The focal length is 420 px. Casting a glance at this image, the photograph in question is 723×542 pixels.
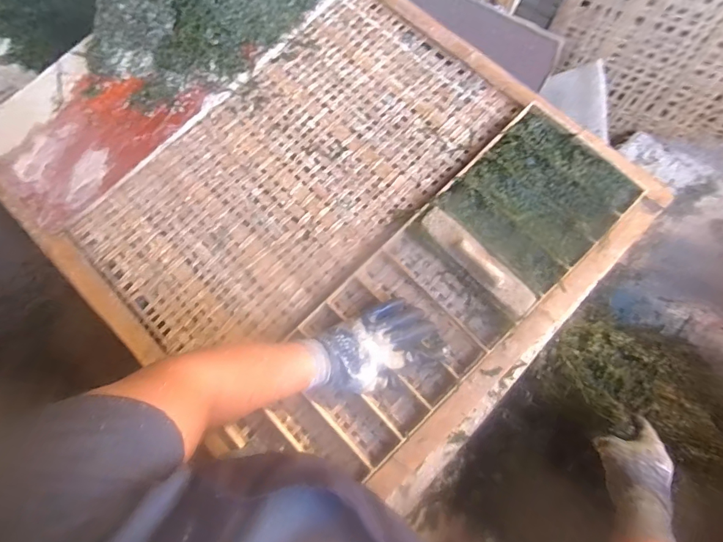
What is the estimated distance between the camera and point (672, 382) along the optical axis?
0.751m

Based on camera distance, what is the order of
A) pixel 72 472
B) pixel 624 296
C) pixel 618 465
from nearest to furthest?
pixel 72 472 < pixel 618 465 < pixel 624 296

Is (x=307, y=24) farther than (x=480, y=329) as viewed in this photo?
Yes

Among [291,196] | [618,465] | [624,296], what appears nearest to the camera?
[618,465]

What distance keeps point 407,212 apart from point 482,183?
0.130 metres

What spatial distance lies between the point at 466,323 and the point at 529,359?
11.3 centimetres

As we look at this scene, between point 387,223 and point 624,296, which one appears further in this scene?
point 624,296

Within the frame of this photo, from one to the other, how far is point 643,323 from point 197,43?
102.3 cm

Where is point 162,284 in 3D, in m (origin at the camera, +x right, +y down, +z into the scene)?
(-0.342, 0.023, 0.721)

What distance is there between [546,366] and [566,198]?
0.288 metres

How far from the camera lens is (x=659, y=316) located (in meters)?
0.880

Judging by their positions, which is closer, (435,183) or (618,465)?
(618,465)

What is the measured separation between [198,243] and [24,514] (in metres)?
0.590

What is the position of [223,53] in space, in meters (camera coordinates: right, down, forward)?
(-0.258, -0.407, 0.780)

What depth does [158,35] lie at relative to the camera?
0.783 meters

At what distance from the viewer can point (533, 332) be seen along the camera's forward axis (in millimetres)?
654

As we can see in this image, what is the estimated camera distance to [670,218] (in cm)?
93.0

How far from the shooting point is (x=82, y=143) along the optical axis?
2.535 feet

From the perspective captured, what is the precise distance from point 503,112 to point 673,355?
1.740 ft

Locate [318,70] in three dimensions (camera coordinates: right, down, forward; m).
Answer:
(-0.083, -0.385, 0.804)

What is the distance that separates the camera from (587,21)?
2.955 ft

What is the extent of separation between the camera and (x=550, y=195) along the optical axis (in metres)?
0.686

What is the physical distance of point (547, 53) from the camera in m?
0.918
